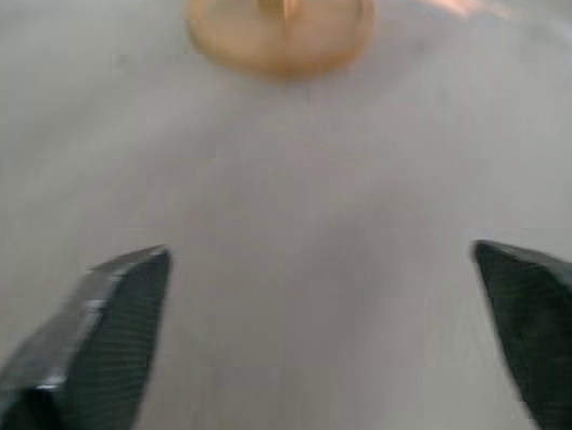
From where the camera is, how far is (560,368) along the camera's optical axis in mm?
71

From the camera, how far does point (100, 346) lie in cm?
6.5

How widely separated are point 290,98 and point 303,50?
3.4 cm

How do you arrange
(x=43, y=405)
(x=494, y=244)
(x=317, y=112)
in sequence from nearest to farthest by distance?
(x=43, y=405) → (x=494, y=244) → (x=317, y=112)

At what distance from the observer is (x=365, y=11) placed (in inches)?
10.77

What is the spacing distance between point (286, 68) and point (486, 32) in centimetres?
14.0

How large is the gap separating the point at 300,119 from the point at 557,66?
16.9 centimetres

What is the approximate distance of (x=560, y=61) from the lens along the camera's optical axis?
267 millimetres

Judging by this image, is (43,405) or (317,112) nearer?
(43,405)

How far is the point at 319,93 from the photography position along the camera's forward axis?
24.7cm

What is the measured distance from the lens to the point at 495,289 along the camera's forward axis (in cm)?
9.4

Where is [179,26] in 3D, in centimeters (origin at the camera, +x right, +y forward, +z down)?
(-7.2, 28.6, -12.8)

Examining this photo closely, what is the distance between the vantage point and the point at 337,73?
0.26 meters

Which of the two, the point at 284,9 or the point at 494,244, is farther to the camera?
the point at 284,9

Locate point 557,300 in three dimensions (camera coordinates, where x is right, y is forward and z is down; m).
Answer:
(0.045, 0.072, 0.014)

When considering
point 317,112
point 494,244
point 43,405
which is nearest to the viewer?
point 43,405

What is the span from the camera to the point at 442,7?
29.6 centimetres

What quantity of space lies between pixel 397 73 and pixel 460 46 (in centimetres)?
5.2

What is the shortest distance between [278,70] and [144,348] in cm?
20.5

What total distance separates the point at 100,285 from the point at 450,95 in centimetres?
23.1

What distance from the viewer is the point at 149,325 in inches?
3.40

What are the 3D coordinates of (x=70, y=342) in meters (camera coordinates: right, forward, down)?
(-0.031, 0.061, 0.018)

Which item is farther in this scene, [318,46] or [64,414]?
[318,46]
